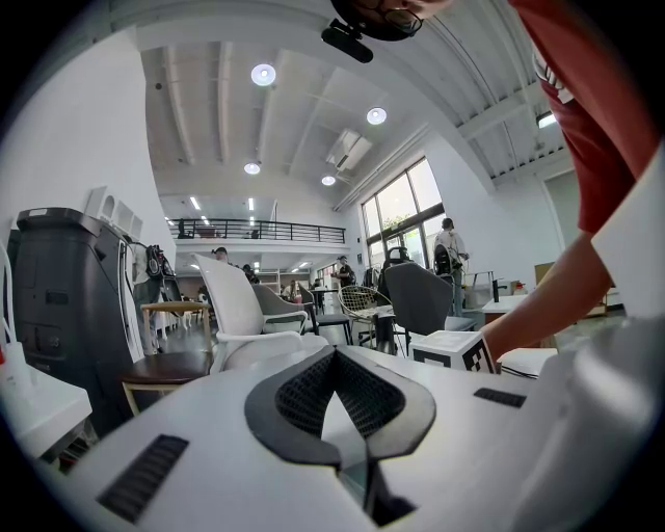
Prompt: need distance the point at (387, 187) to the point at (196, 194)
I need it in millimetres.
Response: about 6878 millimetres

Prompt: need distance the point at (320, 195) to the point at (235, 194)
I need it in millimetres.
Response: about 3399 millimetres

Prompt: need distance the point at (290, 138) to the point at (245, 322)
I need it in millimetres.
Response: about 5875 millimetres

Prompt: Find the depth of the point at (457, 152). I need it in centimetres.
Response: about 144.4 centimetres

